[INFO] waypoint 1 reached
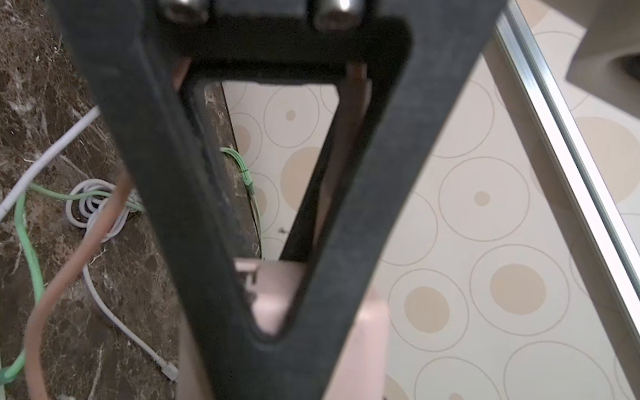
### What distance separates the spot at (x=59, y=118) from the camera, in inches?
12.6 inches.

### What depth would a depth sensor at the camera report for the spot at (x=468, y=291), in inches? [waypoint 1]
20.3 inches.

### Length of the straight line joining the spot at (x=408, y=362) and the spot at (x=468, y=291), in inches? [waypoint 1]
4.9 inches.

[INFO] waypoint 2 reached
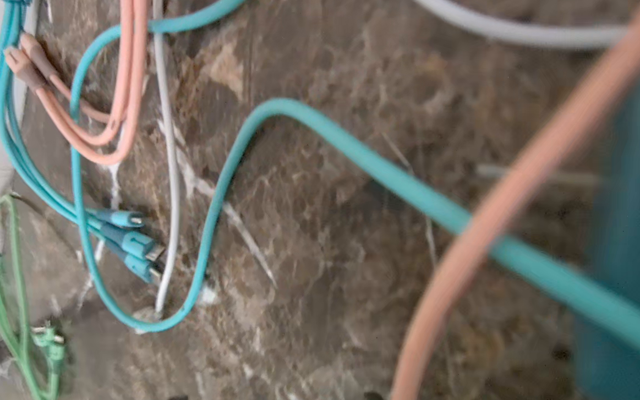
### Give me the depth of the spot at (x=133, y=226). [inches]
5.9 inches.

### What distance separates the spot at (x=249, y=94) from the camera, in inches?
4.2 inches.

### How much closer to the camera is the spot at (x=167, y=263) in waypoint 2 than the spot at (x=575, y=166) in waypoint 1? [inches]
12.4 inches.

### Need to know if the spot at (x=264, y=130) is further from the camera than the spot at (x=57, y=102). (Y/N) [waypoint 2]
N.

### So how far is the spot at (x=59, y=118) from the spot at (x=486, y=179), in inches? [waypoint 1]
19.8 inches.

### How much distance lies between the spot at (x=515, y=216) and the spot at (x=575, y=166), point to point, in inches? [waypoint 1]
3.2 inches.

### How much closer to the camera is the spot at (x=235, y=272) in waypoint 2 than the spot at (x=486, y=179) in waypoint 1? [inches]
15.4 inches.

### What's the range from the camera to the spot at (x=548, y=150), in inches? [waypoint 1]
18.6 inches.

